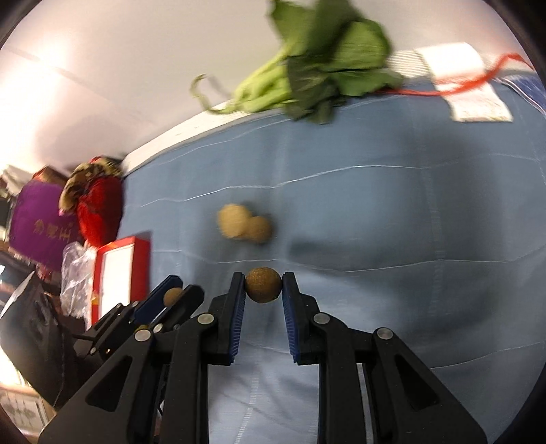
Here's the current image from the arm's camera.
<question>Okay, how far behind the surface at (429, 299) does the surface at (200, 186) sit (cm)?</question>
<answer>~14.4 centimeters</answer>
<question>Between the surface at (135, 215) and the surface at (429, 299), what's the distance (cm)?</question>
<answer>~40.4 centimeters</answer>
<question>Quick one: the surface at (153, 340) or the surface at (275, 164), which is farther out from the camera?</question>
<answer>the surface at (275, 164)</answer>
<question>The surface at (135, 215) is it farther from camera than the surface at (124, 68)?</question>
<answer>yes</answer>
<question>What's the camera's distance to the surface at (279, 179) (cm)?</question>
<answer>~17.9 centimeters</answer>
